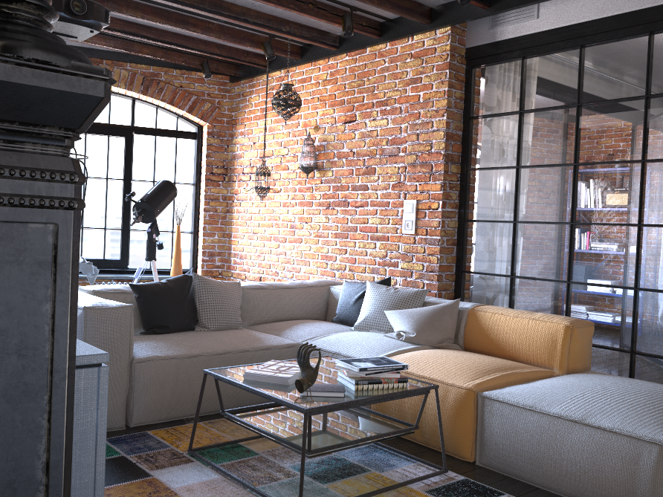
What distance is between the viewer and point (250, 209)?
21.7ft

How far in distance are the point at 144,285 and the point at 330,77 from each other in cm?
265

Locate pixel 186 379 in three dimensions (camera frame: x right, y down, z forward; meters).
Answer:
(-0.79, 0.71, 3.58)

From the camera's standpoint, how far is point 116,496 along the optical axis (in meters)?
2.55

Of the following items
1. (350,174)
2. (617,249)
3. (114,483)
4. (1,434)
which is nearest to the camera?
(1,434)

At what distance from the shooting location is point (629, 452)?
101 inches

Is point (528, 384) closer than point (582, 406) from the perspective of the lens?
No

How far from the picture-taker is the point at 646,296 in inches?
151

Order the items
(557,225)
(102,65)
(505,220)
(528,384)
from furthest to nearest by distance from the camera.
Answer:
(102,65), (505,220), (557,225), (528,384)

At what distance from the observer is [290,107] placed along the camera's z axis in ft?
18.9

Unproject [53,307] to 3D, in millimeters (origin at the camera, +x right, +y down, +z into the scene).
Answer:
(-343, 72, 810)

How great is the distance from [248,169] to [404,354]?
3495mm

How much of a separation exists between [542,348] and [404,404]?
35.0 inches

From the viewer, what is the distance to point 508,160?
457 centimetres

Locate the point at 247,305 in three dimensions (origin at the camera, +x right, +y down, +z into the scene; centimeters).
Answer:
(-60, 41, 470)

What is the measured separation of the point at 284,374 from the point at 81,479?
1.73 metres

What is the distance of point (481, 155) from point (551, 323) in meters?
1.51

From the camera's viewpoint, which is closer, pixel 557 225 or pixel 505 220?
pixel 557 225

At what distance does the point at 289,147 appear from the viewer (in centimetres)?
616

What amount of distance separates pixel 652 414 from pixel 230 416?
1807 millimetres

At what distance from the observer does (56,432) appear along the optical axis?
0.82 meters

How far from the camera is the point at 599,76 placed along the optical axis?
407 centimetres
